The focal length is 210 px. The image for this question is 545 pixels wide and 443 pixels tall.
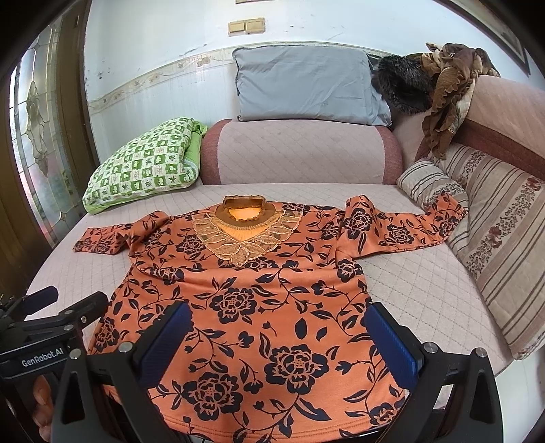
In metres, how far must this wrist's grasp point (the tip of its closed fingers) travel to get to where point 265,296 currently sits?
0.20

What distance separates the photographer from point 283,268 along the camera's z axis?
339 millimetres

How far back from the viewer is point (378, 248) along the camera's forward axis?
38.1 centimetres

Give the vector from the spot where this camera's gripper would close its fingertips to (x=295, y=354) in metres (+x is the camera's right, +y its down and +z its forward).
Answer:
(0.024, 0.113, 0.114)

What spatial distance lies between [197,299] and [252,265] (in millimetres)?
116

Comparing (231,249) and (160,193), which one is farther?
(160,193)

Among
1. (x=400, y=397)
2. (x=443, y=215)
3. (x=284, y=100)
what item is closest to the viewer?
(x=400, y=397)

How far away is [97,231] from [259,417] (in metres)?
0.69

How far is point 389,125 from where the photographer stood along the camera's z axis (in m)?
0.74

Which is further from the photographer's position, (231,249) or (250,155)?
(250,155)

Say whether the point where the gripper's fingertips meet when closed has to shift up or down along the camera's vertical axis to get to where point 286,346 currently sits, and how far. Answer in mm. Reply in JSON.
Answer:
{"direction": "down", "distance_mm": 106}

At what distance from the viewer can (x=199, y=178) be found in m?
0.76

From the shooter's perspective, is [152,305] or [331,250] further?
[331,250]

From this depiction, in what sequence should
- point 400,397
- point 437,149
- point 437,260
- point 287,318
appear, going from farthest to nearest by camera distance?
point 437,149 → point 437,260 → point 287,318 → point 400,397

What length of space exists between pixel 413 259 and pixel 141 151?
884mm

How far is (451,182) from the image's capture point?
468mm

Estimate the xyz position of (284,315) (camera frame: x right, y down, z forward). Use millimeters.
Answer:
(11, 111, 294)

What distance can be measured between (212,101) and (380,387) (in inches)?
44.77

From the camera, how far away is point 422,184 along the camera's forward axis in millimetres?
538

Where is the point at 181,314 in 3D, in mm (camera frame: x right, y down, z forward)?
(-51, 40, 100)

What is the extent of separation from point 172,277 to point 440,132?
0.87 m

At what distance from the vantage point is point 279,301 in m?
0.32

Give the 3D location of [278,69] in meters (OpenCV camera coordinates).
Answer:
(0.009, -0.675, 0.636)

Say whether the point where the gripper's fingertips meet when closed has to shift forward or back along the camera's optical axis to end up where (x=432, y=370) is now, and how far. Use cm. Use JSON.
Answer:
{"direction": "back", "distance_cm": 8.0}

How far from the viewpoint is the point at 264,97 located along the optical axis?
696mm

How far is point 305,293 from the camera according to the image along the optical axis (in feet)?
1.07

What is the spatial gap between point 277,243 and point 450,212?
1.523 feet
